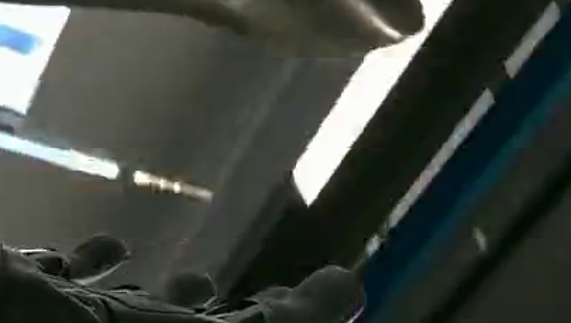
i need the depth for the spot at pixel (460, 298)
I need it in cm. Looks like 210.6 cm.
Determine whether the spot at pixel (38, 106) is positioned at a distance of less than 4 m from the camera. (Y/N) Y
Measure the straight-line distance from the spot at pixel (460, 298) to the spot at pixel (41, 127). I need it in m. Best guess: 1.585 m.
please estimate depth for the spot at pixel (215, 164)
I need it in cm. Estimated at 254.8 cm.
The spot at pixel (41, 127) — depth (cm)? About 222.0 cm.
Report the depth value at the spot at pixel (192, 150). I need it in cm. 247.8 cm.
